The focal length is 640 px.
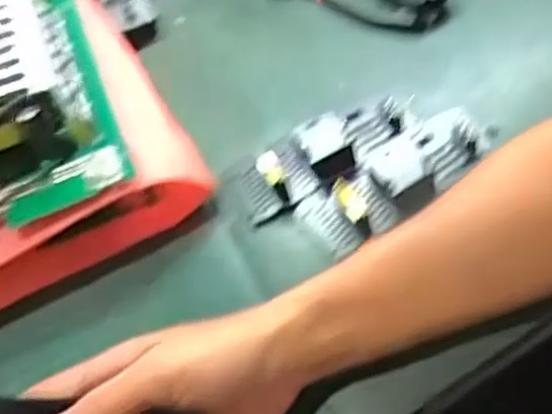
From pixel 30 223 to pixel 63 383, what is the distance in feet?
0.40

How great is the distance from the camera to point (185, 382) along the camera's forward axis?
1.051 feet

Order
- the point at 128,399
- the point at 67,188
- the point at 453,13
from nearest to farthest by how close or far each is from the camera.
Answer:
the point at 128,399
the point at 67,188
the point at 453,13

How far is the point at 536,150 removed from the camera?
0.35m

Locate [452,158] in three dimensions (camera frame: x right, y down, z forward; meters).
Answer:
(0.124, -0.034, 0.434)

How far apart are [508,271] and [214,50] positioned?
33.1 centimetres

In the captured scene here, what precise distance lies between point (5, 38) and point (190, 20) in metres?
0.17

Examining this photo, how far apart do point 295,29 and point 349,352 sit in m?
0.30

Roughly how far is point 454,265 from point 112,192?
21.4 cm

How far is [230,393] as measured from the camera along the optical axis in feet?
1.08

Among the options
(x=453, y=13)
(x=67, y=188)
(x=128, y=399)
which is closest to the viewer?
(x=128, y=399)

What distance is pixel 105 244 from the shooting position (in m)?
0.47

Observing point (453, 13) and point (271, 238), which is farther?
point (453, 13)

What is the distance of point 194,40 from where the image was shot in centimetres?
56.7

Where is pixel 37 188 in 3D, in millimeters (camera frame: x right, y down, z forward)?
(-140, -13, 429)

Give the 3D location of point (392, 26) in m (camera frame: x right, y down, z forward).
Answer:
(0.100, -0.153, 0.528)

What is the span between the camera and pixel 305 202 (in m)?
0.45

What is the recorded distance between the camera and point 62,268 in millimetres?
464

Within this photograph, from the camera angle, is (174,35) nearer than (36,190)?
No

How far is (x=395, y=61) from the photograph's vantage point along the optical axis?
532 millimetres

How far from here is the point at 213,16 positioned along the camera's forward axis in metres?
0.57

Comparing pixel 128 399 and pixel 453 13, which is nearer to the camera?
pixel 128 399

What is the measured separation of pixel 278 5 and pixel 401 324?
33.3 centimetres
